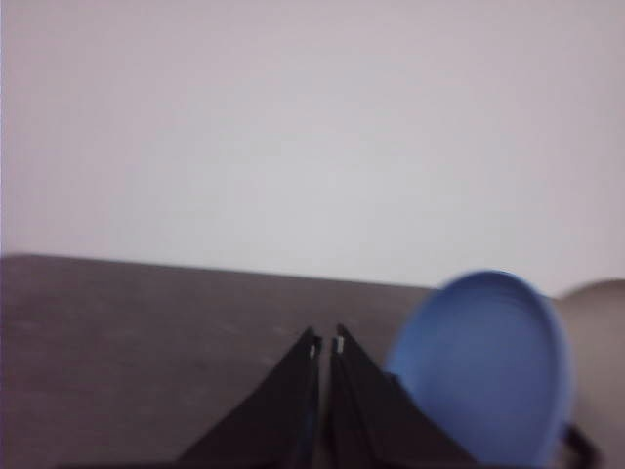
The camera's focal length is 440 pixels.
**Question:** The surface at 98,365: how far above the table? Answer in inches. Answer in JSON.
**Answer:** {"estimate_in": 0.0}

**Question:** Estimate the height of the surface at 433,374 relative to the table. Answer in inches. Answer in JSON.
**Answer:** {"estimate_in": 2.8}

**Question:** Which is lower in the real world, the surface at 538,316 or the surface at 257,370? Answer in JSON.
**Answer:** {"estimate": "surface at 257,370"}

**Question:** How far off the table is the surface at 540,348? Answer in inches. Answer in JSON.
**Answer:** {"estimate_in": 6.1}

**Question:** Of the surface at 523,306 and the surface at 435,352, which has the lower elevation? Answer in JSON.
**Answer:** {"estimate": "surface at 435,352"}

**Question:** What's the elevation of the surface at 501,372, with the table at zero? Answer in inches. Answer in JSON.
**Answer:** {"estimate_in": 4.6}

